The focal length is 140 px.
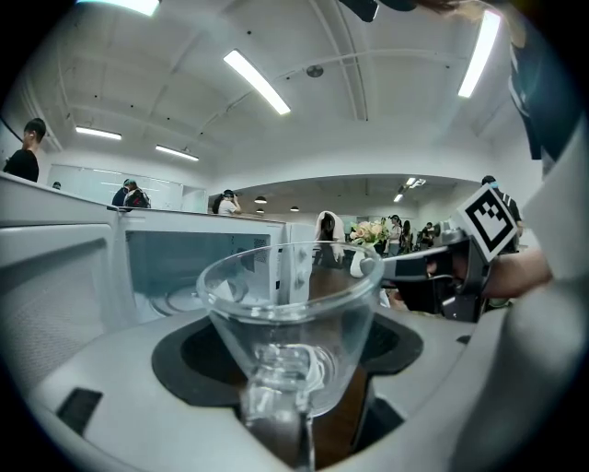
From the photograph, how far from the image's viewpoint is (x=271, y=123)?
304.3 centimetres

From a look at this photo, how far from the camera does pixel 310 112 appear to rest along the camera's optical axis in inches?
100.20

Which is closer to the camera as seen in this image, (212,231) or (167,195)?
(212,231)

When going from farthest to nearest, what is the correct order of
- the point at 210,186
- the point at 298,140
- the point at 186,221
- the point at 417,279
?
the point at 210,186 → the point at 298,140 → the point at 186,221 → the point at 417,279

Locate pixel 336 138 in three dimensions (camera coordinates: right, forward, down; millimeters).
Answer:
(943, 2657, -2169)

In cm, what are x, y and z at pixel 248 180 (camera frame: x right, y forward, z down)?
(-134.6, 388.1, -166.9)

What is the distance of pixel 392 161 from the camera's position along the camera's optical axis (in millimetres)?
2192

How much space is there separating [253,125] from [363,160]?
9.702 feet

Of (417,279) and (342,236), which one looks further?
(342,236)

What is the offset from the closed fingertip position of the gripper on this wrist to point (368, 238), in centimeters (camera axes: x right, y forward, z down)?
(35.6, 52.1, -4.2)

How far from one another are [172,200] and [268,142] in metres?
3.62

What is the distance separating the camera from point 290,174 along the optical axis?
322.9cm

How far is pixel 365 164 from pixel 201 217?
3084mm

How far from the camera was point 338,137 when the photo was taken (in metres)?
2.64

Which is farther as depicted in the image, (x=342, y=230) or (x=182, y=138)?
(x=182, y=138)

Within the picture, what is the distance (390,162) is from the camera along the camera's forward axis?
221.3 centimetres

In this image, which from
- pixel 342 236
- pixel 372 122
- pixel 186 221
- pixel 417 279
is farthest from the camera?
pixel 372 122

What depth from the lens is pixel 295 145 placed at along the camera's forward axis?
3.10 m

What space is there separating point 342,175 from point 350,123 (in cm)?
129.3

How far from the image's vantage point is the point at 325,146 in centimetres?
278.6

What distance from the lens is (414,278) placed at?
0.12 m

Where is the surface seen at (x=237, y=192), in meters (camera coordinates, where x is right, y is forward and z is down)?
(-1.904, 4.415, -1.490)

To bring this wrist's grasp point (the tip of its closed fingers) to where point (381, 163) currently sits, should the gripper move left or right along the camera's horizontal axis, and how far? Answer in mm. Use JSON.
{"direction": "right", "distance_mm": 1717}

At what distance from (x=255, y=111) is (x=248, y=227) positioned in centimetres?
380.3

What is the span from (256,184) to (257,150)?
1.06 m

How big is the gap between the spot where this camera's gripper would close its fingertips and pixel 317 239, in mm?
965
